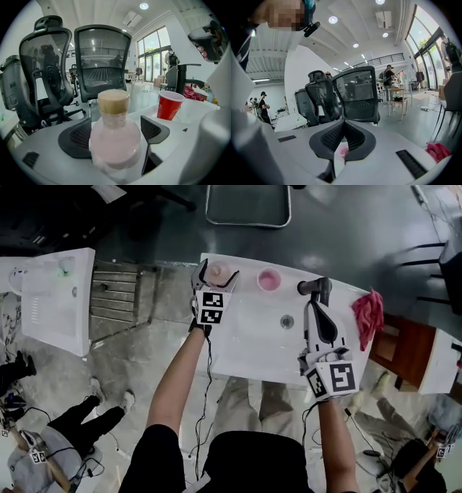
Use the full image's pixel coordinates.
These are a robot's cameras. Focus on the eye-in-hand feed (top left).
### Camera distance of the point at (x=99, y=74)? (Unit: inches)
18.2 in

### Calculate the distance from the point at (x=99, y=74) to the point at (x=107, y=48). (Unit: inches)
8.9 in

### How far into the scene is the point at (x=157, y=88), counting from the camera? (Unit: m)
2.323 m

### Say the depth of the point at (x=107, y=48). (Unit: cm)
36.8 cm

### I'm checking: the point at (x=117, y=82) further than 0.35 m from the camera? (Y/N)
Y

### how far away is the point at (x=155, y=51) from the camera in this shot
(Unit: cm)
298.1 cm

